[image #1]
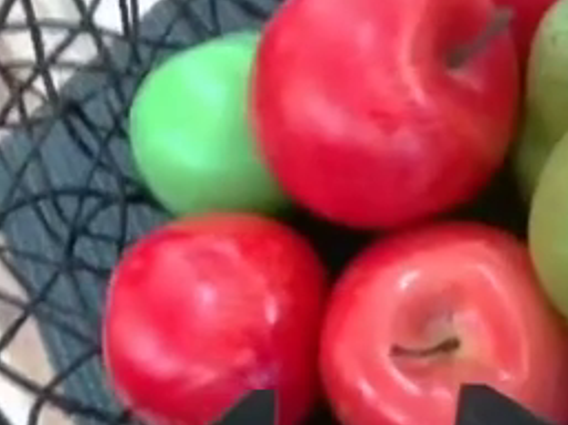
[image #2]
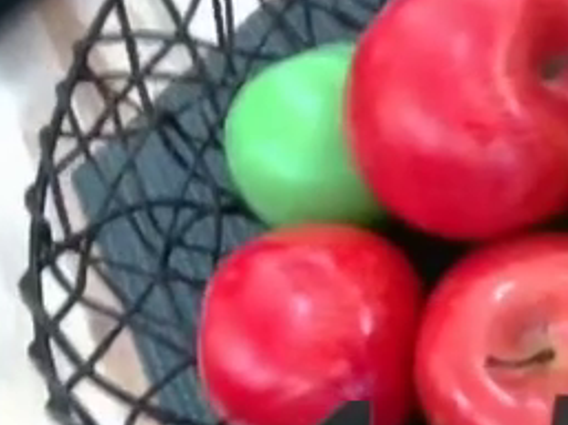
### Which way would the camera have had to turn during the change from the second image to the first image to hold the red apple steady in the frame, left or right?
Left.

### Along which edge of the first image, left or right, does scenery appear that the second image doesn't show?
Right.

